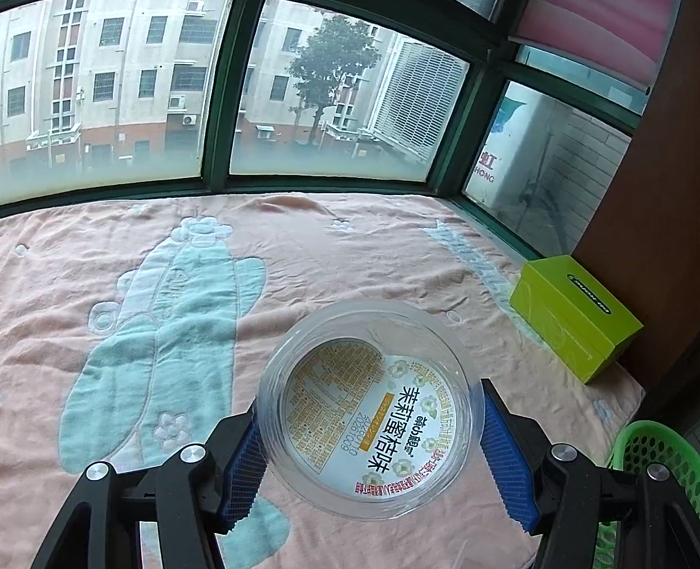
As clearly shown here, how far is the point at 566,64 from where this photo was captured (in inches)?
23.96

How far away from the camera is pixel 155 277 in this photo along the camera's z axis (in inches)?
16.39

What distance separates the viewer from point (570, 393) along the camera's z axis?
41.6 cm

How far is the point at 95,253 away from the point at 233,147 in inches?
13.79

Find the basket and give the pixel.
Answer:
(699, 482)

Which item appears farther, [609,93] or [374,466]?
[609,93]

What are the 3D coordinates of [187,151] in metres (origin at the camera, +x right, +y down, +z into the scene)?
(-0.320, -0.259, 0.601)

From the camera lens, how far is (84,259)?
1.306 feet

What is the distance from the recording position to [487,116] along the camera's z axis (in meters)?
0.840

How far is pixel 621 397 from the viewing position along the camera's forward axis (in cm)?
42.4

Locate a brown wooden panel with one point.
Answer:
(689,192)

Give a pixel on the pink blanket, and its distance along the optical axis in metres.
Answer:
[90,279], 0.375 metres

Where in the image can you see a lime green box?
(575, 316)

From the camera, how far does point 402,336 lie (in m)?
0.115

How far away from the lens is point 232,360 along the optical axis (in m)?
0.349

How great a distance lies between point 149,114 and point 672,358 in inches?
40.99

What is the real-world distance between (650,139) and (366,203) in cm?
60.5

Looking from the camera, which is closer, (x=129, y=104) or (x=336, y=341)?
(x=336, y=341)

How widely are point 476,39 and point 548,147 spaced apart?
56.4 cm

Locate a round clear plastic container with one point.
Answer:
(353, 455)

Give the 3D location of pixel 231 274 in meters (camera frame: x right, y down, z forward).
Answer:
(-0.163, -0.014, 0.462)

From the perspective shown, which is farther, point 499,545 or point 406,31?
point 406,31
